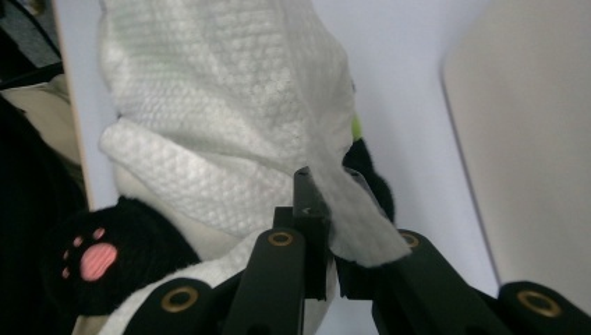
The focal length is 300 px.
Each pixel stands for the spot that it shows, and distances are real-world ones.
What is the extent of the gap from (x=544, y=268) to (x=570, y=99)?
10.3 cm

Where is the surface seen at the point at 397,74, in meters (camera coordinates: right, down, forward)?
(0.091, -0.083, 0.266)

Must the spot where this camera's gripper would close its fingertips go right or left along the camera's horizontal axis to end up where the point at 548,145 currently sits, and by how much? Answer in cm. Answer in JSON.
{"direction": "right", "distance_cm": 13.0}

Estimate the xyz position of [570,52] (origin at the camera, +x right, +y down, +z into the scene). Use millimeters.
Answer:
(132, -56, 144)

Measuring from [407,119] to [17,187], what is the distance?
14.52 inches

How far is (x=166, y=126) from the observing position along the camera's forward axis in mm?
141

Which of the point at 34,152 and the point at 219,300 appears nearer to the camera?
the point at 219,300

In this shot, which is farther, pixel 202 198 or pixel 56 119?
pixel 56 119

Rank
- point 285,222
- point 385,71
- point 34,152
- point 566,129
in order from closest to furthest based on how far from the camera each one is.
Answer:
point 285,222 < point 566,129 < point 385,71 < point 34,152

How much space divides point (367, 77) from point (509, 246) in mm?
169

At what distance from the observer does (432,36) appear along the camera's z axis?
274 millimetres

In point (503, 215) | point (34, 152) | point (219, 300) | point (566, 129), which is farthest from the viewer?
point (34, 152)

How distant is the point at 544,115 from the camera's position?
0.16 metres

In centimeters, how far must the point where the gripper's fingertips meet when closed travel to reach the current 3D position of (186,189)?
5.1

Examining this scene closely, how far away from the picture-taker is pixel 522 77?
176mm

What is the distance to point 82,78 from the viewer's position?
257 mm

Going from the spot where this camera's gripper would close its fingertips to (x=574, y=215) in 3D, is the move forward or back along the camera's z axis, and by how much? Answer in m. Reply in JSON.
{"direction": "forward", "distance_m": 0.044}

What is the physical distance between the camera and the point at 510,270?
21.3 cm

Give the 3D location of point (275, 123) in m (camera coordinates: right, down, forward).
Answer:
(-0.008, -0.018, 0.119)

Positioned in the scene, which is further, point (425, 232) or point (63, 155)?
point (63, 155)

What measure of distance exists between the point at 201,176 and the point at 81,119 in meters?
0.20

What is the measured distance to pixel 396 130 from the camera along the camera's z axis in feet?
0.84

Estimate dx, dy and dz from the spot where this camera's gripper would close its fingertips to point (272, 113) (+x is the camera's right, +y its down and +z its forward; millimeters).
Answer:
(-18, -29, 5)

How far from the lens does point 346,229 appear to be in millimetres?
75

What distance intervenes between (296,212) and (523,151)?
0.17 meters

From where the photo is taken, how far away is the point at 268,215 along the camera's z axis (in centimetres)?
11.7

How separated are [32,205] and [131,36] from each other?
247 mm
